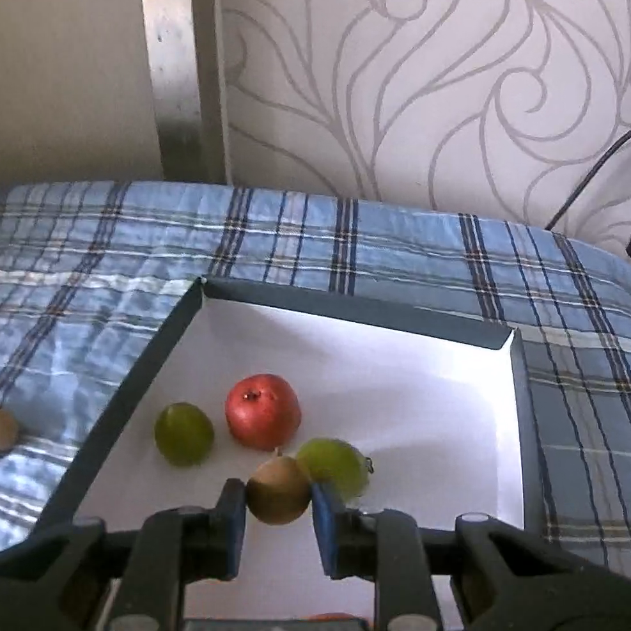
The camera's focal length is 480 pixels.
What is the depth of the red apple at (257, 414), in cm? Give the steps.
Physical size: about 3.2 cm
Endpoints: (227, 424), (297, 401)
Size in pixels = sqrt((297 - 227)^2 + (424 - 401)^2) = 74 px
Depth = focal length * physical size / size in pixels = 480 * 3.2 / 74 = 20.8 cm
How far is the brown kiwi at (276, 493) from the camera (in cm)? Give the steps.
Physical size: about 1.9 cm
Endpoints: (254, 516), (301, 469)
Size in pixels = sqrt((301 - 254)^2 + (516 - 469)^2) = 66 px
Depth = focal length * physical size / size in pixels = 480 * 1.9 / 66 = 13.8 cm
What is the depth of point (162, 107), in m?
0.413
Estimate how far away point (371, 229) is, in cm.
35.1
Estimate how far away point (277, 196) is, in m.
0.370
